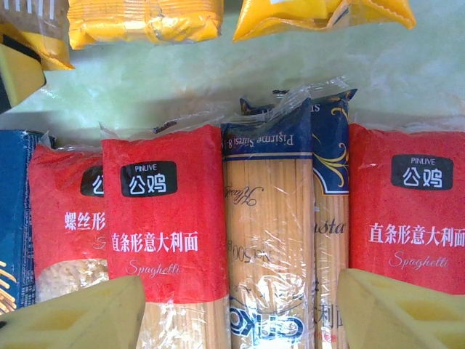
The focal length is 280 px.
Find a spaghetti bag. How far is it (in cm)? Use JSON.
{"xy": [165, 201], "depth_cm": 17.0}
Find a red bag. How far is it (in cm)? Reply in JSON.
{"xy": [65, 177], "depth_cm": 21.6}
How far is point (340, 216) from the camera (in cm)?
18.0
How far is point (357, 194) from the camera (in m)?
0.180
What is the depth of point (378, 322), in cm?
6.7
